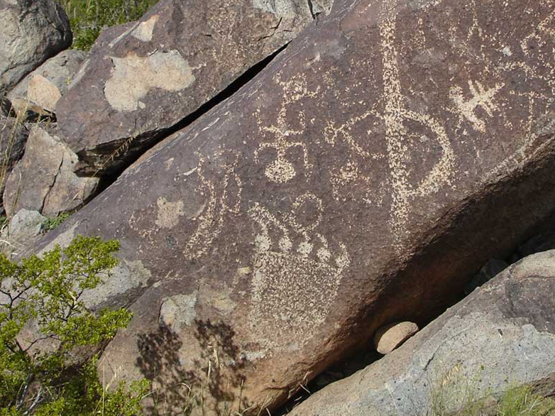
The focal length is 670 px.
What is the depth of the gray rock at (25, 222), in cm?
442.6
